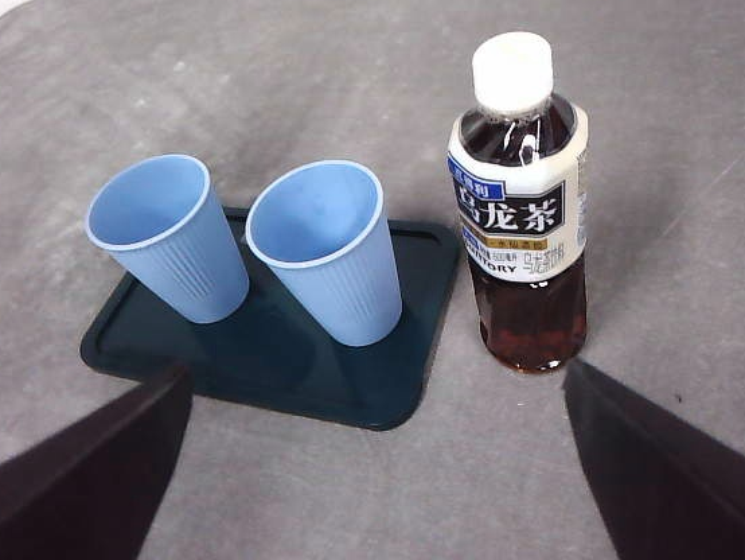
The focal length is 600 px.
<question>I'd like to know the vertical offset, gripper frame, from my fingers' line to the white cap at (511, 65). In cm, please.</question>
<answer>4.8 cm up</answer>
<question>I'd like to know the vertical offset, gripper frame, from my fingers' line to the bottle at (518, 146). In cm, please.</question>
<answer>1.7 cm up</answer>
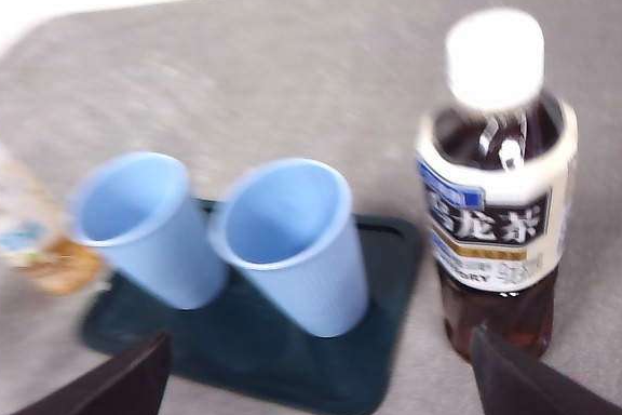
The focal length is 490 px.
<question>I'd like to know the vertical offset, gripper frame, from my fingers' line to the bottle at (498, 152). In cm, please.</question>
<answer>3.3 cm up</answer>
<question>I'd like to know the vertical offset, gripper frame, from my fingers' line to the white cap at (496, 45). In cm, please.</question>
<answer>6.9 cm up</answer>
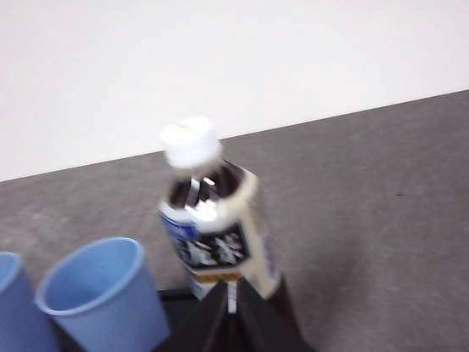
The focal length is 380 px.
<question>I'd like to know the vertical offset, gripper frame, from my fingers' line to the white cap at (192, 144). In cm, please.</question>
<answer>2.3 cm up</answer>
